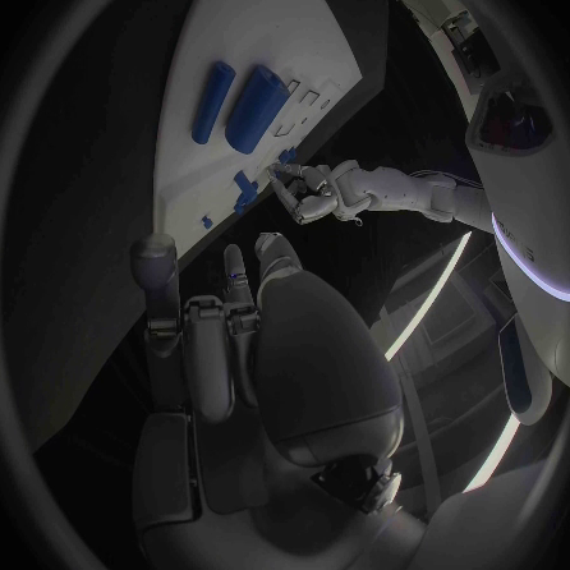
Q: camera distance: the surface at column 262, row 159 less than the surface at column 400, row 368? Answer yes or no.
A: yes
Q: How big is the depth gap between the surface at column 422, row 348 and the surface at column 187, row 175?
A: The depth of the surface at column 422, row 348 exceeds that of the surface at column 187, row 175 by 2052 mm.
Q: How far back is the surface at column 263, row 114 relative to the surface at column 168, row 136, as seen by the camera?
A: The surface at column 263, row 114 is more remote from the camera than the surface at column 168, row 136 by 27 mm.
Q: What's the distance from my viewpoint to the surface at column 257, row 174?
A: The z-distance from the camera to the surface at column 257, row 174 is 329 mm.
